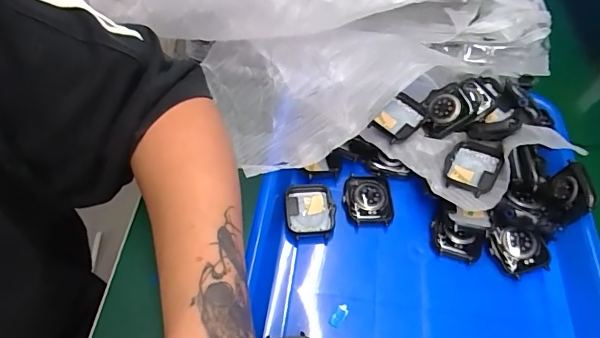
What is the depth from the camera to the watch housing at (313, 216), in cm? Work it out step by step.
Edges: (310, 184), (310, 236)
Actual span parallel to the image plane ≈ 4.1 cm
Span in pixels = 236 − 184 = 52 px
Focal length ≈ 430 px
Distance from the camera = focal length × actual span / span in pixels = 430 × 4.1 / 52 = 33.9 cm
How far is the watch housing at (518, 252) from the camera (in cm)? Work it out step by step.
Edges: (489, 252), (549, 252)
Actual span parallel to the image plane ≈ 4.4 cm
Span in pixels = 549 − 489 = 60 px
Distance from the camera = focal length × actual span / span in pixels = 430 × 4.4 / 60 = 31.5 cm
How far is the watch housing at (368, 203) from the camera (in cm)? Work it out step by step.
Edges: (342, 200), (392, 200)
Actual span parallel to the image plane ≈ 4.0 cm
Span in pixels = 392 − 342 = 50 px
Distance from the camera = focal length × actual span / span in pixels = 430 × 4.0 / 50 = 34.4 cm
